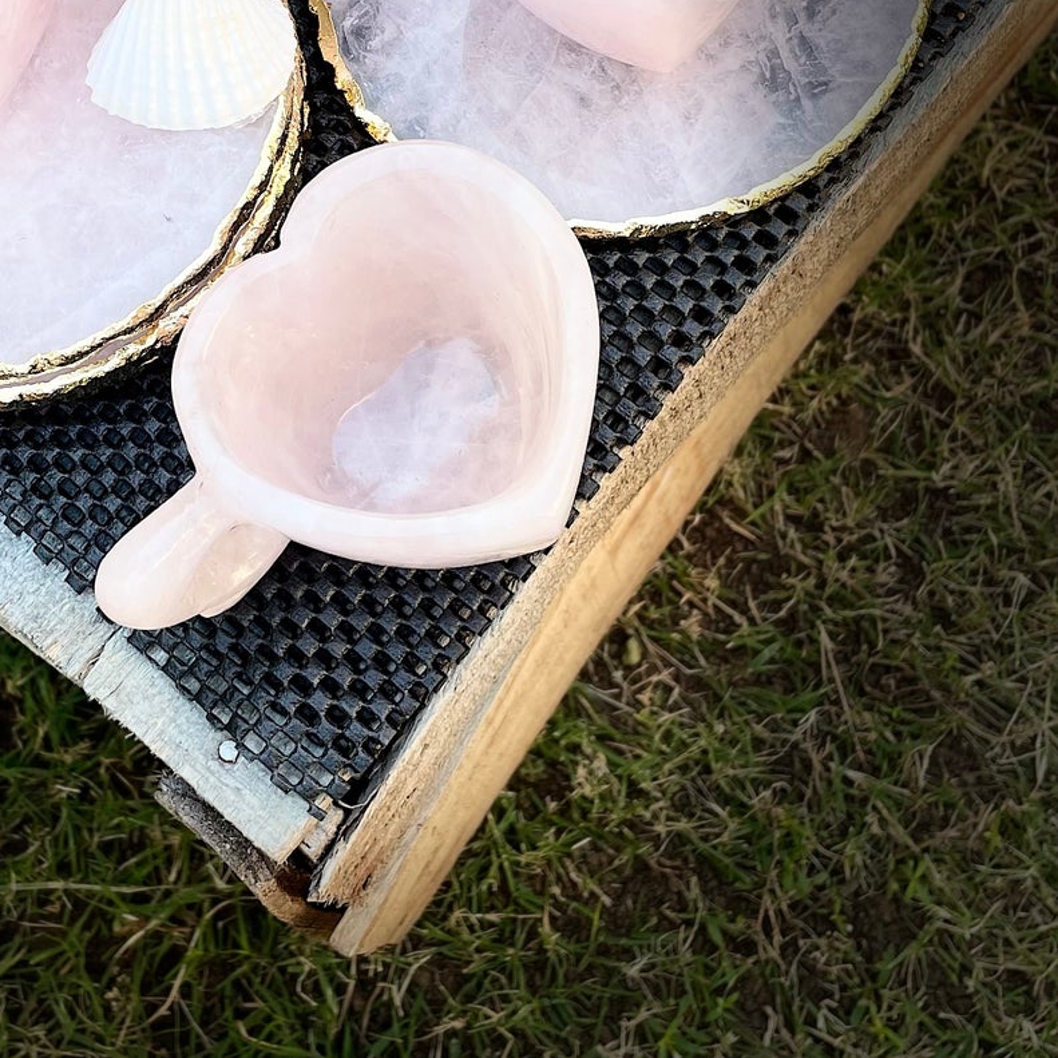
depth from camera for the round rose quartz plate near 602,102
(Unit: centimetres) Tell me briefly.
The camera sees the round rose quartz plate near 602,102 at a depth of 72.0 cm.
